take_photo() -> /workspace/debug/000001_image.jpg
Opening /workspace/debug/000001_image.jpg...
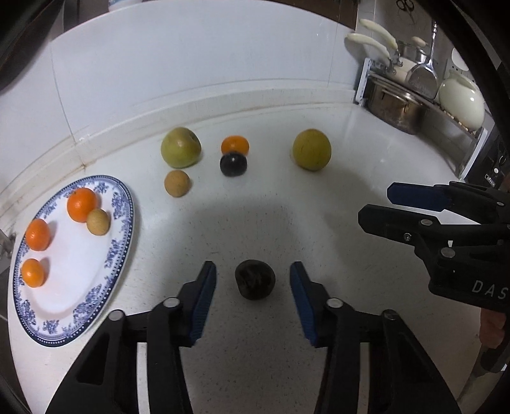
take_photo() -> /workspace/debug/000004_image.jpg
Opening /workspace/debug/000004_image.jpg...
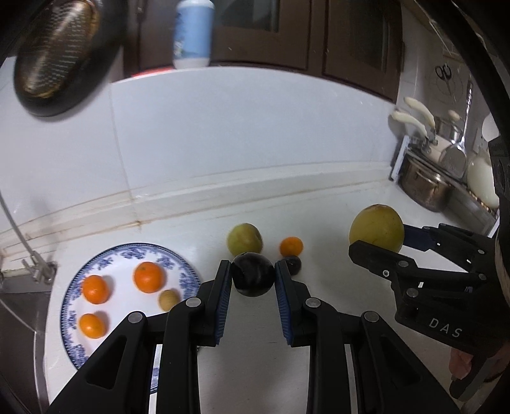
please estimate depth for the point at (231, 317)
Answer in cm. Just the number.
20.3
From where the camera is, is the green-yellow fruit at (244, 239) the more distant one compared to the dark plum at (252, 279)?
Yes
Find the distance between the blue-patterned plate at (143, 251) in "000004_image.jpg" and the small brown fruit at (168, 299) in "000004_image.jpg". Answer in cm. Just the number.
10.1
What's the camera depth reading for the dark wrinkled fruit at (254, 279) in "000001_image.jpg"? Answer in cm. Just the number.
12.1
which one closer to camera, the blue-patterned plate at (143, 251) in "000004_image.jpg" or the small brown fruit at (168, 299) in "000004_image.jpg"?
small brown fruit
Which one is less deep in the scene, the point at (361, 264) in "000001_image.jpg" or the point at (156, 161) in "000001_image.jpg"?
point at (361, 264) in "000001_image.jpg"
